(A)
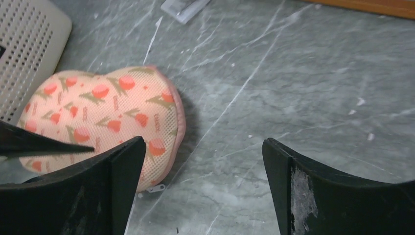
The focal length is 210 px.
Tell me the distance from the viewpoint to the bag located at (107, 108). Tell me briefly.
30.0 centimeters, roughly.

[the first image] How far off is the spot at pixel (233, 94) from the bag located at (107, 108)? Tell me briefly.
Approximately 17.8 centimeters.

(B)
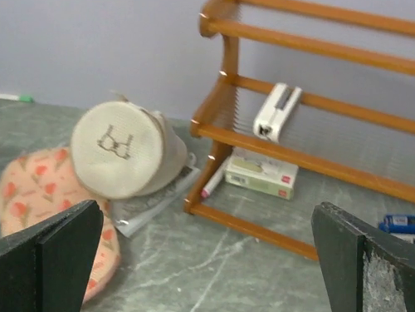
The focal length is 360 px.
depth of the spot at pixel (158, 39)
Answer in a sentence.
That's 65.8 centimeters.

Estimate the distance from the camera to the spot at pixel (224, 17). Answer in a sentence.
Its depth is about 44.4 centimeters.

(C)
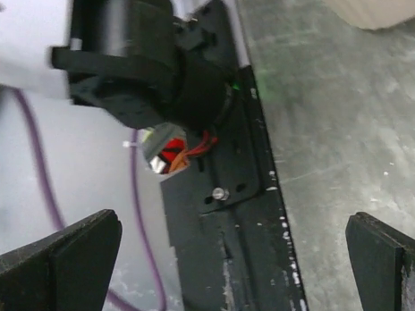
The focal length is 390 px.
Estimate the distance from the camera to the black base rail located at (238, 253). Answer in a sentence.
That's 31.5 centimeters.

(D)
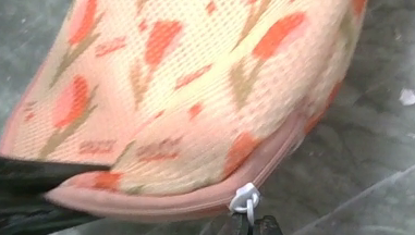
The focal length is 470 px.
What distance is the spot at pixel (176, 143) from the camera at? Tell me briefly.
Roughly 15.6 centimeters from the viewpoint.

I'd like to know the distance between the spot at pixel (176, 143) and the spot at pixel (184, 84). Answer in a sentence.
It comes to 4.0 centimeters.

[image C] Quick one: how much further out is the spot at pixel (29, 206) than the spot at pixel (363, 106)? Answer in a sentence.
My estimate is 29.1 centimeters.

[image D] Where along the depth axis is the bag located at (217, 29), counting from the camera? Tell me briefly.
19.8 centimeters or so.

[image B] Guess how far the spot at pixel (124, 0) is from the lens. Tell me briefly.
Depth: 62.2 centimeters.

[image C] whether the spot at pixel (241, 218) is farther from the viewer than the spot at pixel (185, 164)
no

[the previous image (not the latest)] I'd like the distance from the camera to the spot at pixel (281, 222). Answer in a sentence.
Its depth is about 29.6 centimeters.

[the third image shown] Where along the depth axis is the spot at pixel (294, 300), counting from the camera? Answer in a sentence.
The spot at pixel (294, 300) sits about 27.8 centimeters away.

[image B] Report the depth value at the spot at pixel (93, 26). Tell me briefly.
Somewhere near 67.4 centimeters.

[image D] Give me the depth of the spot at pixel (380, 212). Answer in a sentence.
The camera is 18.3 centimeters from the spot at pixel (380, 212).

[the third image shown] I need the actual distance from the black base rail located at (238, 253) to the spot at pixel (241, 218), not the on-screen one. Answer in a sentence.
The distance is about 2.9 centimeters.

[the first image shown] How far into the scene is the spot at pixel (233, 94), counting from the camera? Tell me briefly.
Depth: 29.3 centimeters.

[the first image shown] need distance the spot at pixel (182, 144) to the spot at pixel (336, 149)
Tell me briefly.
Around 18.8 centimeters.

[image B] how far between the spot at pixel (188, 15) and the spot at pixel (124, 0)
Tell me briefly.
~11.3 centimeters

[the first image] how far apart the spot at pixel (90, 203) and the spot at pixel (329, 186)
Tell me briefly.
approx 8.7 centimeters

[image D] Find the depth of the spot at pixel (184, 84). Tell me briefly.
Around 19.0 centimeters.

